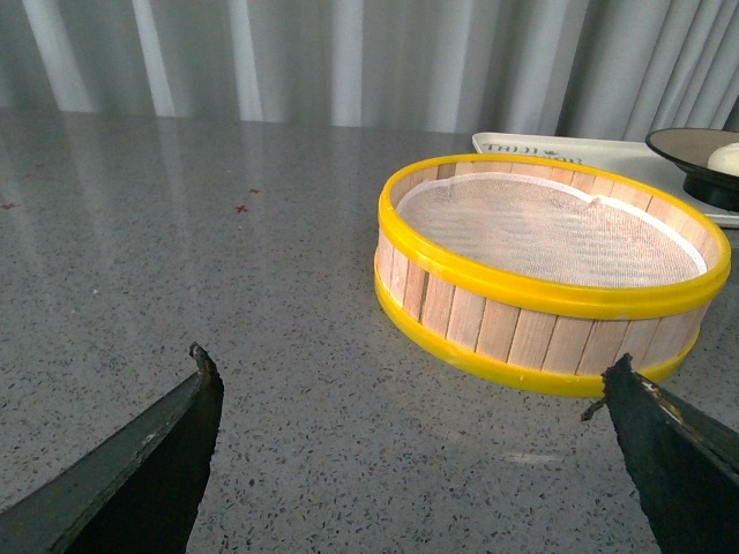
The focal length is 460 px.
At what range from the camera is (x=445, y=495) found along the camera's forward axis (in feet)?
0.646

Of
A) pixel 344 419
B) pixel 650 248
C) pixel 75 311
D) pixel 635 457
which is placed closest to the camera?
pixel 635 457

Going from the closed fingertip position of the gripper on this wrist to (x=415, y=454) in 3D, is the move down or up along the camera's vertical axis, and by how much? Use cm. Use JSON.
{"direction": "down", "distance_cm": 5.8}

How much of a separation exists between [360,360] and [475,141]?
0.507 meters

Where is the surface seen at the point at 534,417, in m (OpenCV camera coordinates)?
(0.086, 0.069, 0.238)

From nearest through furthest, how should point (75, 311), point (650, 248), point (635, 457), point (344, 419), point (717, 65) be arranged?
point (635, 457) → point (344, 419) → point (75, 311) → point (650, 248) → point (717, 65)

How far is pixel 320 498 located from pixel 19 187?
0.482 m

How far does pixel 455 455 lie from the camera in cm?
21.5

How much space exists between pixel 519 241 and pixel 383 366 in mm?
155

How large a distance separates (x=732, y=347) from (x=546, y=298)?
17.1 centimetres

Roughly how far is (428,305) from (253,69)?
1.885 feet

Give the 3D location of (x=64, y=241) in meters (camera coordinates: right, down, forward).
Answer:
(-0.251, -0.035, 0.376)

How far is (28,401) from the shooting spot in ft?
0.760

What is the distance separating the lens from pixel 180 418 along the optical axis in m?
0.079

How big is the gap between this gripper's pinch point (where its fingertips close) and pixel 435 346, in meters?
0.171

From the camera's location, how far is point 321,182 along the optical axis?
0.517m

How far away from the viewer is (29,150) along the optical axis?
0.579 metres

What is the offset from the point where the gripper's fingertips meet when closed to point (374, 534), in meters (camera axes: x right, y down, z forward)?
(-0.007, 0.078, 0.079)

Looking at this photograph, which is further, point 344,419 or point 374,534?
point 344,419

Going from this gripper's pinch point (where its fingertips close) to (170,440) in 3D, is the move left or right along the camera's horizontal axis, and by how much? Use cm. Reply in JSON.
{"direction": "left", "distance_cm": 4.2}

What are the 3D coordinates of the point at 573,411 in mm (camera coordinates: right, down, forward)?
(108, 68, 242)

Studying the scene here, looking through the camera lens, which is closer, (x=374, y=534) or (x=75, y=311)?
(x=374, y=534)

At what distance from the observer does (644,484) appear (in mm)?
87

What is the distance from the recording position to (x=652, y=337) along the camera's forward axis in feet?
0.782

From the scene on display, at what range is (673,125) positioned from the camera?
0.714 m

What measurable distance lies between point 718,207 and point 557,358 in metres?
0.390

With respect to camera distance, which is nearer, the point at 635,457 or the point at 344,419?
the point at 635,457
